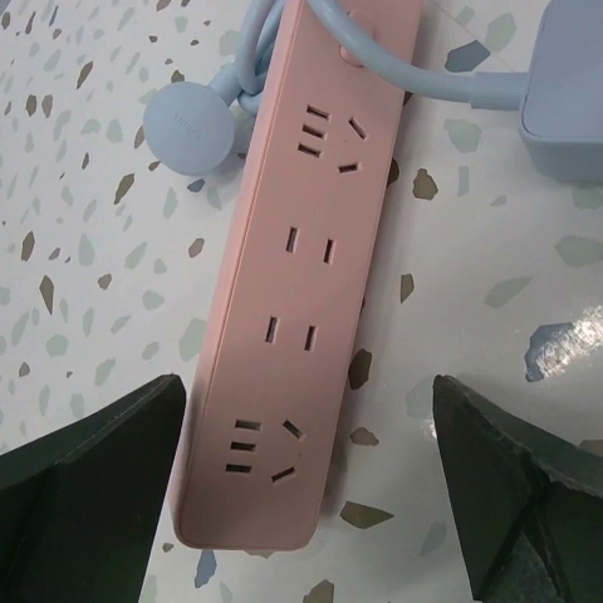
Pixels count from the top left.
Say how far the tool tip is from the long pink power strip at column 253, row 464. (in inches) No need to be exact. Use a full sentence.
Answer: The fingertips are 1 inch from the long pink power strip.
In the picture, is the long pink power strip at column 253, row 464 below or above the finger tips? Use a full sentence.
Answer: In the picture, the long pink power strip at column 253, row 464 is below the finger tips.
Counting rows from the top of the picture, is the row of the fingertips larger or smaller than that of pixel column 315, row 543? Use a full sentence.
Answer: The row number is smaller for the fingertips.
